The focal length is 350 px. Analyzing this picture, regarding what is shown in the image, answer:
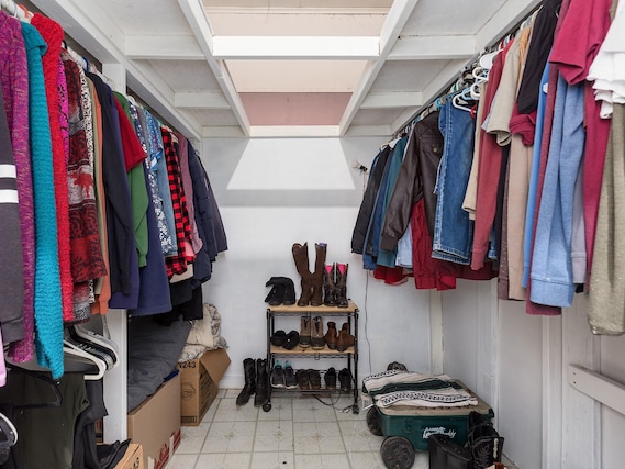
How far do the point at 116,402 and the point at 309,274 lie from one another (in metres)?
1.43

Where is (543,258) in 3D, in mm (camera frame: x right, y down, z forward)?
(494, 52, 770)

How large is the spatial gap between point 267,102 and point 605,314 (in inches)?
110

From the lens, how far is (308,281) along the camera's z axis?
2.53 m

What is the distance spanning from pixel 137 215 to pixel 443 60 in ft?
5.23

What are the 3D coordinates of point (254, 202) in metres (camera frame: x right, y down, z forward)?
(-0.46, -0.25, 2.72)

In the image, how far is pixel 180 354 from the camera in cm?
204

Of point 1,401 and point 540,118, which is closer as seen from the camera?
point 540,118

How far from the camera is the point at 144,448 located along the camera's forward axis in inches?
60.9

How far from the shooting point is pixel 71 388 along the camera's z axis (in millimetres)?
1079

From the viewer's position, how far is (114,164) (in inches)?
39.6

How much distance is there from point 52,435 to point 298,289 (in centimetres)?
180

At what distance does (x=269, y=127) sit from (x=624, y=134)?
7.55 feet

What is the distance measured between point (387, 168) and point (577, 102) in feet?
3.75

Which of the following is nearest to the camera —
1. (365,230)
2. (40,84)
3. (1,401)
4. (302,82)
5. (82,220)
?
(40,84)

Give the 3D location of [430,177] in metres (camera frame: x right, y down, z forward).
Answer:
(0.48, -0.23, 1.45)

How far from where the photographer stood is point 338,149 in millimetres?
2764

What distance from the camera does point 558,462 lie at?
141cm

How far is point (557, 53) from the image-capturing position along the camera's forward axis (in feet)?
2.42

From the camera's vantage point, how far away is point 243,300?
8.93ft

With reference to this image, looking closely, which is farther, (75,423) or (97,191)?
(75,423)

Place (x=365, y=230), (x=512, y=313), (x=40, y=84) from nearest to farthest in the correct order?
(x=40, y=84)
(x=512, y=313)
(x=365, y=230)

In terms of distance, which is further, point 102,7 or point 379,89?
point 379,89
